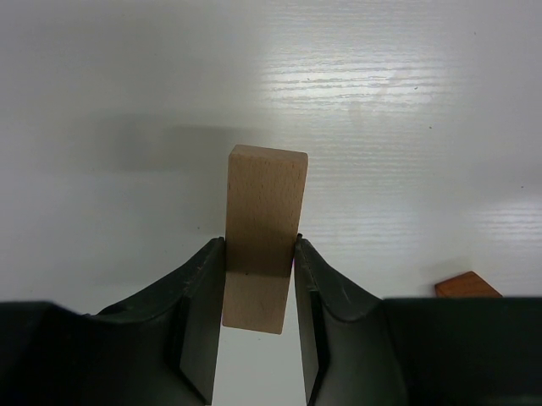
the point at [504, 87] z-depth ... 8 inches
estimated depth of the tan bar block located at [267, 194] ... 5 inches
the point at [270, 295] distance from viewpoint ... 6 inches
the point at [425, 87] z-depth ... 7 inches
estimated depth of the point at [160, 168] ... 7 inches
